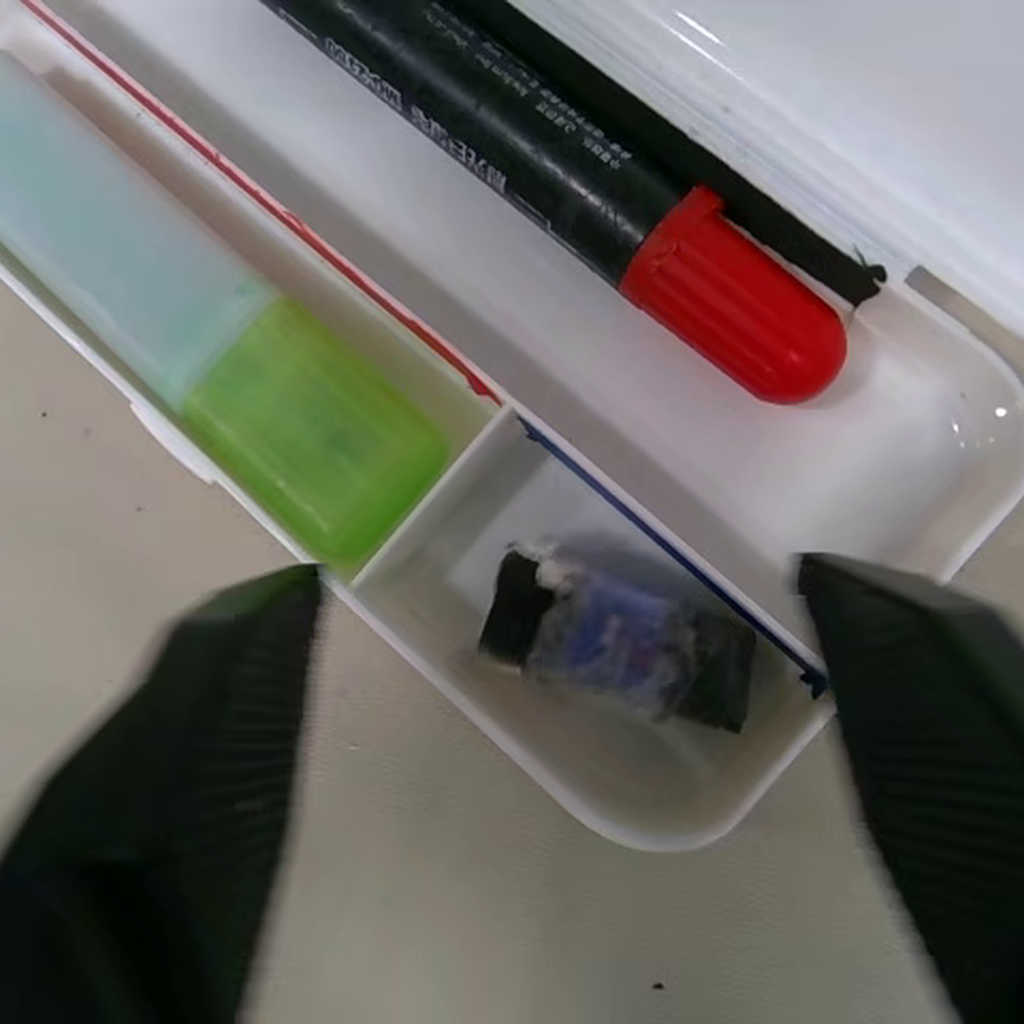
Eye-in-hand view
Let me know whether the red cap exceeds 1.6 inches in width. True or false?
false

